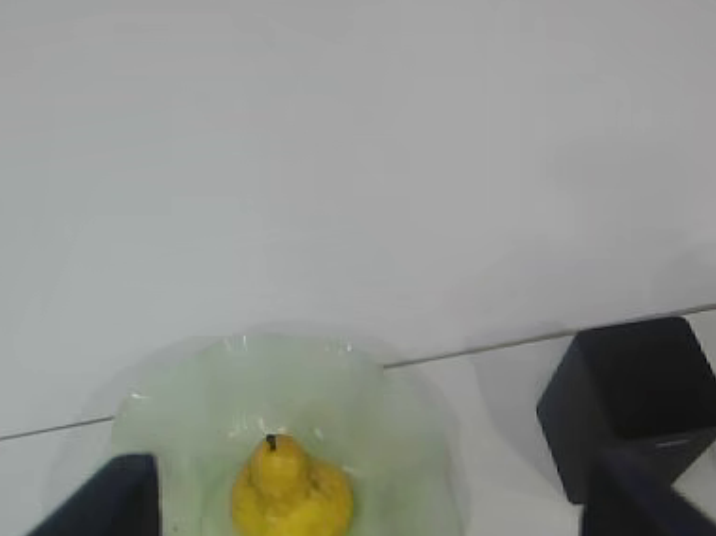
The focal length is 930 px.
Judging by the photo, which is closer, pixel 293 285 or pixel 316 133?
pixel 293 285

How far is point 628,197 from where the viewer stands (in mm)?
763

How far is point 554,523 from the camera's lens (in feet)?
1.976

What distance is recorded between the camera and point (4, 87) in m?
0.777

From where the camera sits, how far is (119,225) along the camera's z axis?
2.324ft

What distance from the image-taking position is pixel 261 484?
1.720ft

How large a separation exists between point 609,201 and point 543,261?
0.291 ft

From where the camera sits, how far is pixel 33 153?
29.18 inches

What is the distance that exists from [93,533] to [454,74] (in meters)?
0.770

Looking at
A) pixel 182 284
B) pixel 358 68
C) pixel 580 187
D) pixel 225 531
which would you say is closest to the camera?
pixel 225 531

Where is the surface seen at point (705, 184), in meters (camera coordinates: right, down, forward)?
(0.289, -0.070, 0.777)

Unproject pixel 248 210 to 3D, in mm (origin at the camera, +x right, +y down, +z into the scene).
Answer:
(-86, -45, 726)

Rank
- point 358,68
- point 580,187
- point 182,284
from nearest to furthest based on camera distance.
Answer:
point 182,284 → point 580,187 → point 358,68

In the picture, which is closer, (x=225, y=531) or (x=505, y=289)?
(x=225, y=531)

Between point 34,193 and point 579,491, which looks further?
point 34,193

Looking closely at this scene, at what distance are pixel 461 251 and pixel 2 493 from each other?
0.366 meters

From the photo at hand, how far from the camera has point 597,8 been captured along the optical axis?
2.926ft

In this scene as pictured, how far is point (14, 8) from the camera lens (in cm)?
83.1

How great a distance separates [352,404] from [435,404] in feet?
0.225

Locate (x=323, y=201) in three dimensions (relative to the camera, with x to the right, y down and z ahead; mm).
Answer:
(-27, -53, 738)

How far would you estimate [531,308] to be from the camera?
2.280 feet

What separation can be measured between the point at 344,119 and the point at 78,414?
1.084 feet

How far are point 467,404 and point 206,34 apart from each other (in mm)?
414
